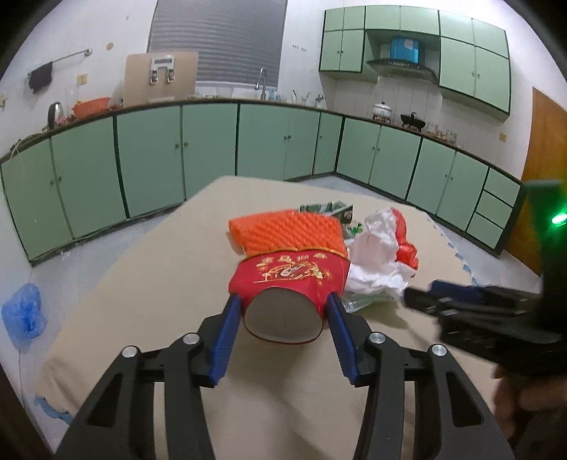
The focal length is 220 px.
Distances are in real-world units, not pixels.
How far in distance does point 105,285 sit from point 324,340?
26.6cm

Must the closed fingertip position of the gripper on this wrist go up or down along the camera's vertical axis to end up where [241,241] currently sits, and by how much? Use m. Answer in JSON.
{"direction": "up", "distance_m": 0.034}

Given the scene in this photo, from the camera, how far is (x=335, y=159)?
239.7cm

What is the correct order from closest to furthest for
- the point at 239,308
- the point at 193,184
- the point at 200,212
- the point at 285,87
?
the point at 239,308 → the point at 200,212 → the point at 193,184 → the point at 285,87

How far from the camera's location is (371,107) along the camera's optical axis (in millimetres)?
2262

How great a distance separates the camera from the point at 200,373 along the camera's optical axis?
62mm

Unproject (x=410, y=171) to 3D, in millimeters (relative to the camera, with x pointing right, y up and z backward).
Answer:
(1258, 688, -1810)

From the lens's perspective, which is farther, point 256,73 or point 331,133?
point 331,133

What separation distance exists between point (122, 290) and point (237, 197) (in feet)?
0.974

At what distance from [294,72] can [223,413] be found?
9.189ft

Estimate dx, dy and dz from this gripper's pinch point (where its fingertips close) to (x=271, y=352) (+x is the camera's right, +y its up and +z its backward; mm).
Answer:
(-11, -63, -42)

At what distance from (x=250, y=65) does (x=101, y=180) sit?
5.656ft

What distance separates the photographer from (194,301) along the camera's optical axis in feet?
0.687

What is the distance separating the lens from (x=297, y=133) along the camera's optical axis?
1.820m

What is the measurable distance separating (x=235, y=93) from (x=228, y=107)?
2.074 ft

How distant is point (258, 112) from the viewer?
1.458m

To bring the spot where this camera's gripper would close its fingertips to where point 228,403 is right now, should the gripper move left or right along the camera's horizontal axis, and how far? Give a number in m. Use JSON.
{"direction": "left", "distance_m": 0.042}

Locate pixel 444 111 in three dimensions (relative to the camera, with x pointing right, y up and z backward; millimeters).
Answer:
(1811, 1453, -1611)

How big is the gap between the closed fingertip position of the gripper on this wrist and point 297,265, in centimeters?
2.4

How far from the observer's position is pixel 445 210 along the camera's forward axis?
1656 millimetres

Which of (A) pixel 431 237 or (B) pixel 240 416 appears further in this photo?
(A) pixel 431 237

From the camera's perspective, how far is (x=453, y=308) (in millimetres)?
103

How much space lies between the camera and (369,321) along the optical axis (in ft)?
0.682

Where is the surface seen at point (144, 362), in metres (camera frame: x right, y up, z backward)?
(-0.057, -0.050, -0.065)

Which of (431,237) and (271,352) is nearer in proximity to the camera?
(271,352)

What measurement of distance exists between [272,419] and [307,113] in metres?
2.121

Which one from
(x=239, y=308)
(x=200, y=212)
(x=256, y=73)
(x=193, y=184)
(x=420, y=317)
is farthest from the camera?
(x=256, y=73)
